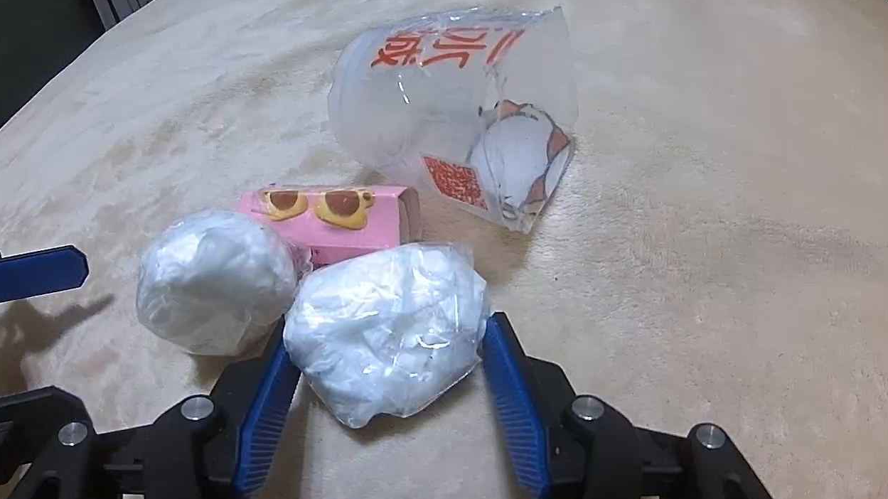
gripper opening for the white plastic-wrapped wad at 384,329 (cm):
5
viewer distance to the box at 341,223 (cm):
13
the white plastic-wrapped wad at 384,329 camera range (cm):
10
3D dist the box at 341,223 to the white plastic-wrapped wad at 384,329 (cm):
4
